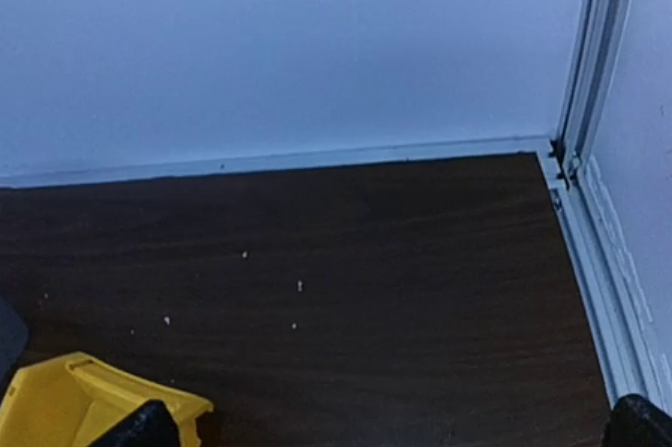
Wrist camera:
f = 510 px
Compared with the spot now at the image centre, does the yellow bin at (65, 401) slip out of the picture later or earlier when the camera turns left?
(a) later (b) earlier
(a) later
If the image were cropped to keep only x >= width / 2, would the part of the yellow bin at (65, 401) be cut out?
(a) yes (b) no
(a) yes
